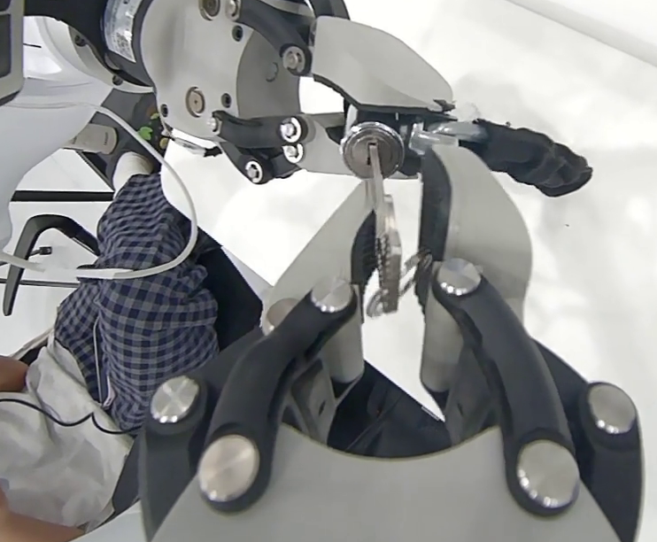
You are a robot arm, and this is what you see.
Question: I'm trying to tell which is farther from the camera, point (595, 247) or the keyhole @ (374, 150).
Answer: point (595, 247)

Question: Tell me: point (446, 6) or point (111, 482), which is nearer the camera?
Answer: point (446, 6)

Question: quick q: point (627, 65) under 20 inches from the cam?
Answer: Yes.

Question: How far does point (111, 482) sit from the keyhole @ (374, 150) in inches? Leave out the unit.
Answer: 34.0

